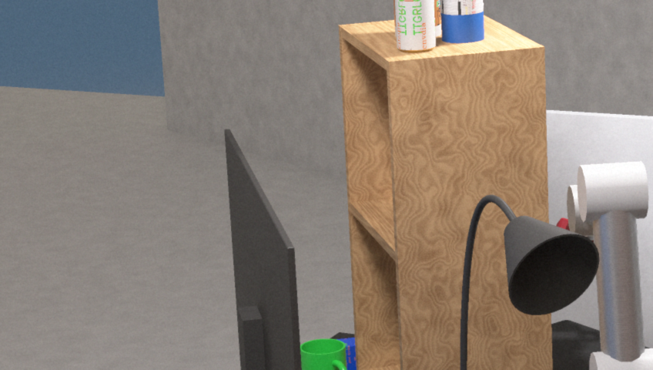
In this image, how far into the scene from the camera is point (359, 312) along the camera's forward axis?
9.785 feet

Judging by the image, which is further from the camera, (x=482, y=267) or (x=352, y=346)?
(x=352, y=346)

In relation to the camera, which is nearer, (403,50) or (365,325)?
(403,50)

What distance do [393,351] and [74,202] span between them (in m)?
4.000

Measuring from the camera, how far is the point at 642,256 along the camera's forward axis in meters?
3.286

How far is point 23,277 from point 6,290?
13.1 centimetres

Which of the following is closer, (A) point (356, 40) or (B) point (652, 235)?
(A) point (356, 40)

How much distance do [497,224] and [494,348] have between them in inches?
7.14

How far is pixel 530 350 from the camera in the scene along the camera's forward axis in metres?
2.739

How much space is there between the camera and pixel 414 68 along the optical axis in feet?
8.537

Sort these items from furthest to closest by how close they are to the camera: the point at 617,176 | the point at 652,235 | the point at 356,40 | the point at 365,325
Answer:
the point at 652,235 → the point at 365,325 → the point at 356,40 → the point at 617,176

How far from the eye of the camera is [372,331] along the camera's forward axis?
9.825ft

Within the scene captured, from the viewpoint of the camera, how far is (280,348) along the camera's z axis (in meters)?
2.288

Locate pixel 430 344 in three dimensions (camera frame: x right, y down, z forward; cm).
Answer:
(14.6, 22.4, 270.4)

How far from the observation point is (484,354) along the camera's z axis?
8.940ft

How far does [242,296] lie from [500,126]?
1.405 ft

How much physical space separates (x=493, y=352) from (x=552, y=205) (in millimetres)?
666

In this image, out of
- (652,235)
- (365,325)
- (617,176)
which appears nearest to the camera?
(617,176)

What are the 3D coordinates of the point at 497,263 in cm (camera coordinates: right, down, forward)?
(23.8, 10.9, 269.6)

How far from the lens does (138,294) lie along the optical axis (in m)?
5.801

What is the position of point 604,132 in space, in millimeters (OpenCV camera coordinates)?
(469, -89, 3262)

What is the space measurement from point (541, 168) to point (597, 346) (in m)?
0.522

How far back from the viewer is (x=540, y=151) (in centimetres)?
267.0
